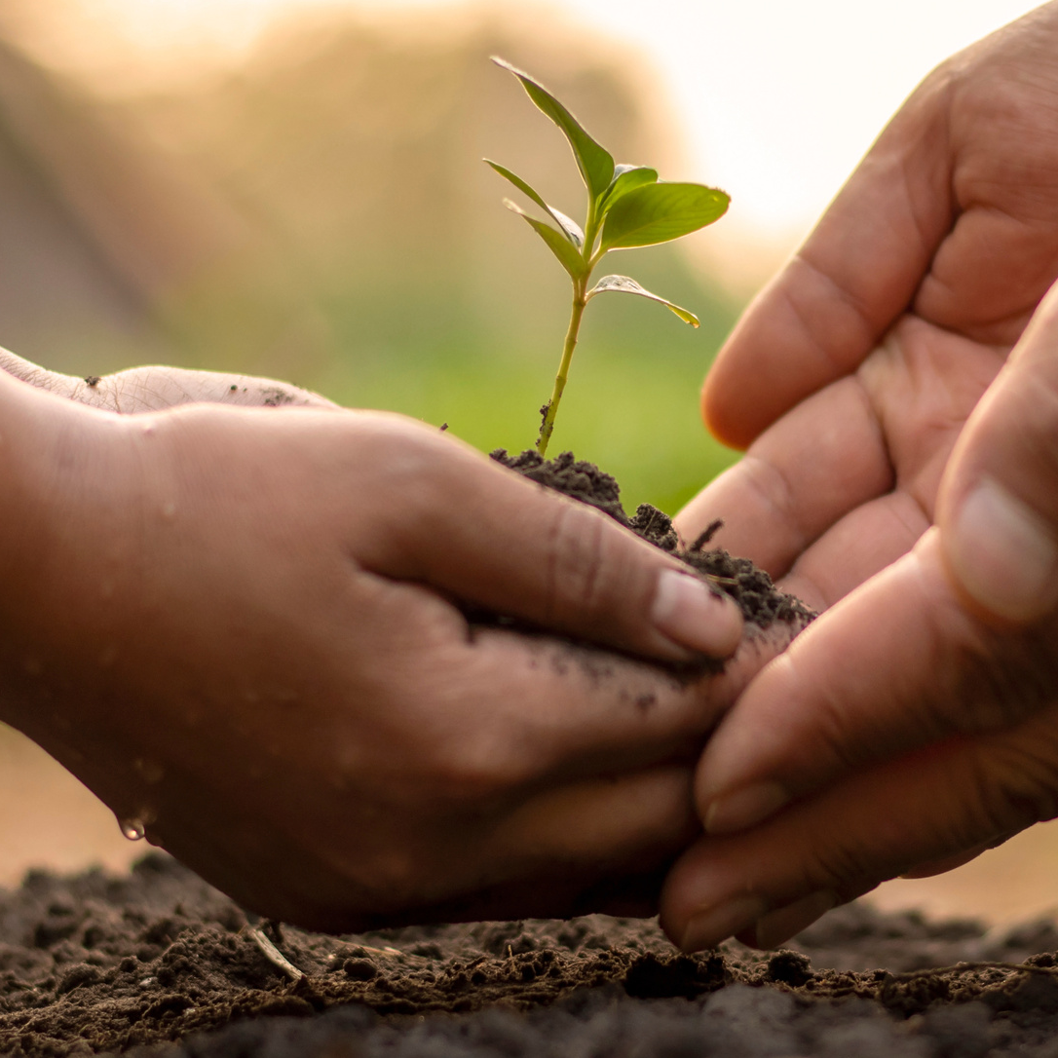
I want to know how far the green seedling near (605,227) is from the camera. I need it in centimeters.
31.4 centimeters
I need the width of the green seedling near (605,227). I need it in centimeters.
3.9 centimeters
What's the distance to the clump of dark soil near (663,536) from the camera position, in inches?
11.6 inches
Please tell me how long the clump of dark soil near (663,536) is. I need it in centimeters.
6.1 centimeters
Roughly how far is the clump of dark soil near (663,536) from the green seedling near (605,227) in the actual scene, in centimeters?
6.2 centimeters
